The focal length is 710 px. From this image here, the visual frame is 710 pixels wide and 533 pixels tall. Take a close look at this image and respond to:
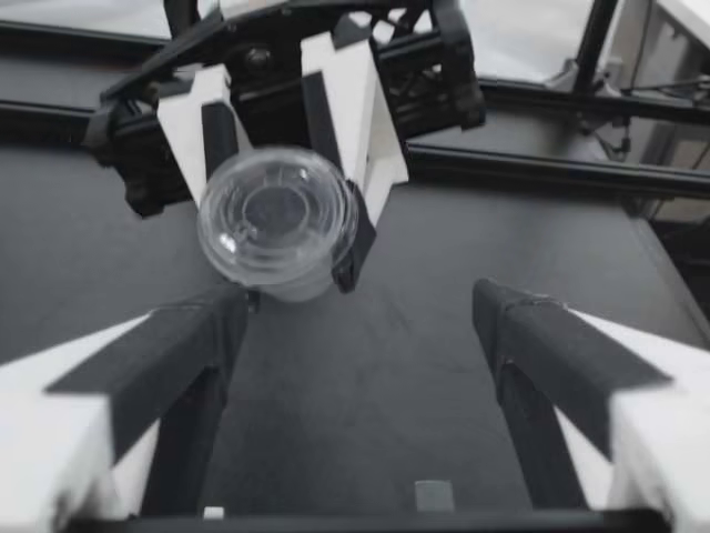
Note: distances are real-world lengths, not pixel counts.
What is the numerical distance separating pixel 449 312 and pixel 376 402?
0.094m

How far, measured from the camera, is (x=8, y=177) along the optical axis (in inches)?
20.34

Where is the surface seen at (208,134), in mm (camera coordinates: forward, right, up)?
(215, -51, 39)

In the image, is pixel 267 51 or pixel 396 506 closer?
pixel 267 51

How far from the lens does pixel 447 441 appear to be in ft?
1.241

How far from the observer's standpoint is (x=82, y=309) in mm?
422

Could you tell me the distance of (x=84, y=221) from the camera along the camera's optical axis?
0.488 meters

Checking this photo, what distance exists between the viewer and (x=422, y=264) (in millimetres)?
497

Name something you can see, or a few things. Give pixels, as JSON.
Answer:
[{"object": "clear cup", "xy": [277, 221]}]

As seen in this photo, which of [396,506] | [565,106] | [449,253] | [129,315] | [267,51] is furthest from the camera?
[565,106]

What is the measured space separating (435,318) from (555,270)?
0.367ft

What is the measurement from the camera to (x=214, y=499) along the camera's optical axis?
1.095 feet

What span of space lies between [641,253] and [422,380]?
0.233 m

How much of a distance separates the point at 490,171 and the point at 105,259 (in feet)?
1.036

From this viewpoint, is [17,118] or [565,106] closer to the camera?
[17,118]

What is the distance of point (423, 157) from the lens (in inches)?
23.22

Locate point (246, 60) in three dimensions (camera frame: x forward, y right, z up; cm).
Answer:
(24.8, -4.6, 7.1)

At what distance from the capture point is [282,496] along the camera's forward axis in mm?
339
